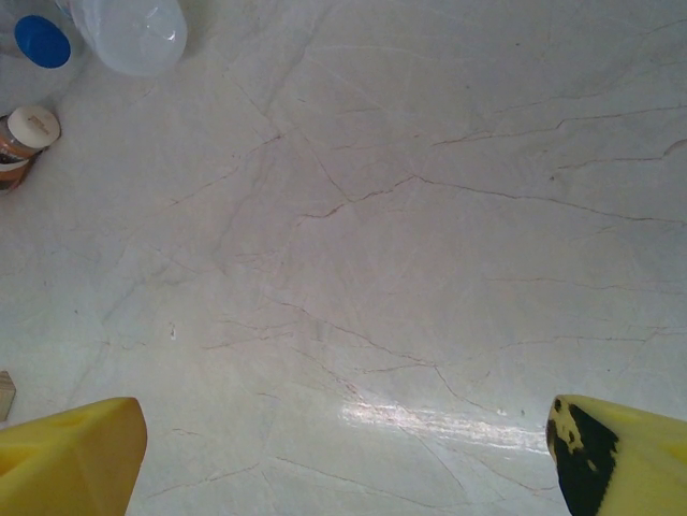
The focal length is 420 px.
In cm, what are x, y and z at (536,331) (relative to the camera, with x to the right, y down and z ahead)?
(7.9, 2.9, 16.8)

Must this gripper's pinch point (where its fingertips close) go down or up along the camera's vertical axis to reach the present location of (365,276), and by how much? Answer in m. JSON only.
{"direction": "up", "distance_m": 0.026}

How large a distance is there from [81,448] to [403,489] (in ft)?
0.57

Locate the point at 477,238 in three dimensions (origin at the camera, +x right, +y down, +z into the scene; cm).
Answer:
(5.8, -0.9, 17.8)

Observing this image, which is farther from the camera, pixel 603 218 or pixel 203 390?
pixel 203 390

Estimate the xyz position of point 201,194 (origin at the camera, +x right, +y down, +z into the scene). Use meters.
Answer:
(-0.087, -0.042, 0.268)

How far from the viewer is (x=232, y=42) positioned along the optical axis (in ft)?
0.80

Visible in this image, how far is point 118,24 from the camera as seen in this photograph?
215mm

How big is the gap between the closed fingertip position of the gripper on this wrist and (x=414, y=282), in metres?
0.11

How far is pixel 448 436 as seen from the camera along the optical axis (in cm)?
19.2

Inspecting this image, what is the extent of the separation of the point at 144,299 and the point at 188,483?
0.14 meters

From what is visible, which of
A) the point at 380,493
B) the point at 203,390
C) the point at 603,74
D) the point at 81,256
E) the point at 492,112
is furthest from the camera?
the point at 81,256

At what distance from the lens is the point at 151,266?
11.94 inches

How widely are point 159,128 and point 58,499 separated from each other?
26.4 cm

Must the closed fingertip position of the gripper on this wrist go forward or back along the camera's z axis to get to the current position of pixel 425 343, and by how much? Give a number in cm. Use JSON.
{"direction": "forward", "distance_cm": 10.1}

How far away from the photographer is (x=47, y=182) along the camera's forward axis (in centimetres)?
37.8

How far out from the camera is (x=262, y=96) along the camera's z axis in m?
0.23

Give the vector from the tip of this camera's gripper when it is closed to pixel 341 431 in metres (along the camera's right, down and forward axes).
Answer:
(0.000, 0.057, 0.131)

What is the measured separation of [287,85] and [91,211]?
8.49 inches

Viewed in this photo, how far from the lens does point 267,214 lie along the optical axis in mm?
239

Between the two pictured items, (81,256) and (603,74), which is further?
(81,256)

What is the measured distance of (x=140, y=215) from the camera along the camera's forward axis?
1.002ft

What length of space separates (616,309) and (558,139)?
0.07 metres

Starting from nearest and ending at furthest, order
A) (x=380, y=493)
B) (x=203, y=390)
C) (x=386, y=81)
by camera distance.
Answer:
(x=386, y=81)
(x=380, y=493)
(x=203, y=390)

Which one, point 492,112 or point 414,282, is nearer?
point 492,112

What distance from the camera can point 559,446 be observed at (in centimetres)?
8.8
